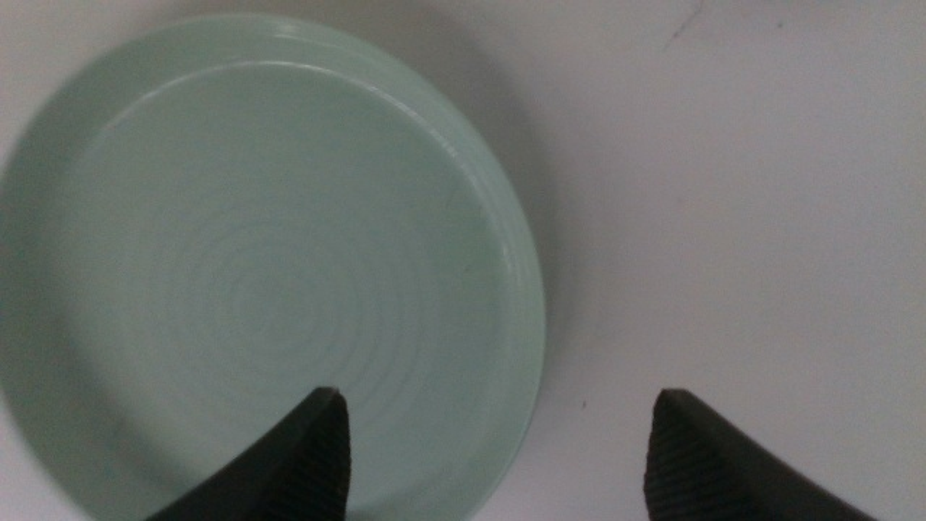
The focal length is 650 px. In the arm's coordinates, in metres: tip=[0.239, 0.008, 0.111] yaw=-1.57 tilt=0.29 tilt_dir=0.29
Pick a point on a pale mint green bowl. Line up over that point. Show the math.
Pale mint green bowl: at (268, 245)
Spot straight below the gripper: (506, 344)
Offset right in the picture ≈ -0.078 m
Offset up in the picture ≈ 0.032 m
Picture right, in the arm's axes = (cos(yaw), sin(yaw)) = (cos(-1.57), sin(-1.57)) = (0.001, -1.000)
Picture up, in the arm's axes = (-sin(yaw), cos(yaw)) = (1.000, 0.001)
Move = offset right · picture right + offset up · picture up = -0.078 · (0.001, -1.000) + 0.032 · (1.000, 0.001) = (0.032, 0.078) m
New position = tip + move = (0.239, 0.008) + (0.032, 0.078) = (0.271, 0.086) m
Distance to move = √(0.032² + 0.078²) = 0.084 m
Lined up already (within 0.02 m)? 0.084 ≥ 0.02, so no
